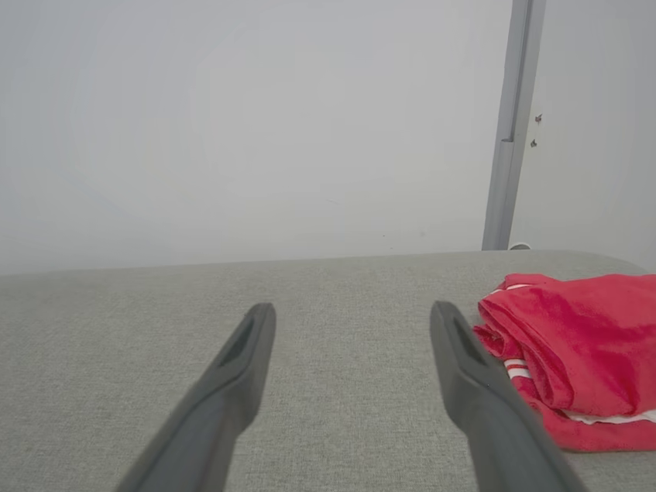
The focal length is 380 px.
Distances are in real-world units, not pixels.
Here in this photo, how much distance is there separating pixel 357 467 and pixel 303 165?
469 millimetres

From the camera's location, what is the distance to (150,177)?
2.028ft

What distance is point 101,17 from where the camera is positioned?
1.696 ft

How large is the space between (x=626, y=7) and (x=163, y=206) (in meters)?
0.808

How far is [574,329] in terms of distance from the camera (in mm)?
260

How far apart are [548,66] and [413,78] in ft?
0.797

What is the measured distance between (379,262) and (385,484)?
26.4 cm

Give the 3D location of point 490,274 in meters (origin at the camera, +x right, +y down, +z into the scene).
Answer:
(0.178, 0.032, 0.407)

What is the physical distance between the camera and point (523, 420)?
0.216ft

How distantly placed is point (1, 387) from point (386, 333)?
0.311 m

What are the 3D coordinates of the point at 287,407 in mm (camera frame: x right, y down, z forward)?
(-27, 111, 261)

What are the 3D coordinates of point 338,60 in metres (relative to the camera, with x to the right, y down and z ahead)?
(0.016, -0.264, 0.541)

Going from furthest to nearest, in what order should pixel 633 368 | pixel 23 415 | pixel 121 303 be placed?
pixel 121 303 > pixel 23 415 > pixel 633 368

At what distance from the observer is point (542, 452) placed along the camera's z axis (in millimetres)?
60

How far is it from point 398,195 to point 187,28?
39.2cm

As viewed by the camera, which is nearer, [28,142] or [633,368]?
[633,368]

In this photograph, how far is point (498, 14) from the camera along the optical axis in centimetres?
51.1

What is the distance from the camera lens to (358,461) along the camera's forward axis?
0.225 meters

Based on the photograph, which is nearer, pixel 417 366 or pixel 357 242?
pixel 417 366

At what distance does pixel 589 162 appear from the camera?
65.9 cm

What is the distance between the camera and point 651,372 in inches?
8.67

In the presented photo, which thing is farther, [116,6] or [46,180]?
[46,180]

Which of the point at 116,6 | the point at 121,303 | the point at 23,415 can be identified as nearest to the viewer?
the point at 23,415
